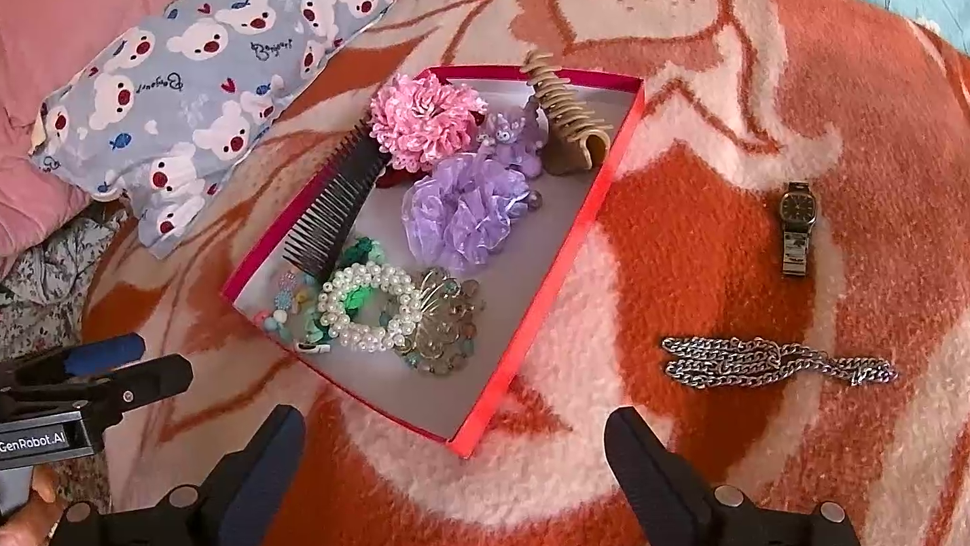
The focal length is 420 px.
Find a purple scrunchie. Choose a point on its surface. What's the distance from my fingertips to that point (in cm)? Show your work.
Where the fingertips would meet: pixel (454, 411), depth ≈ 12.9 cm
Purple scrunchie: pixel (460, 213), depth ≈ 23.2 cm
Forward = object depth - fingertip depth = 23.2 - 12.9 = 10.3 cm
Right of the fingertips ≈ 0.4 cm
Down from the fingertips ≈ -8.2 cm
Straight-line distance = √(forward² + right² + down²) = √(10.3² + 0.4² + (-8.2)²) = 13.2 cm
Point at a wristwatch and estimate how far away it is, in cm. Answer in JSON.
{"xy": [799, 204], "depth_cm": 20.0}
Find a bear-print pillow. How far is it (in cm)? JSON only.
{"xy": [162, 115], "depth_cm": 35.7}
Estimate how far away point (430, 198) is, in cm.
24.2
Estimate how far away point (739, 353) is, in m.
0.176
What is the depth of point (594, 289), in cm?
21.7
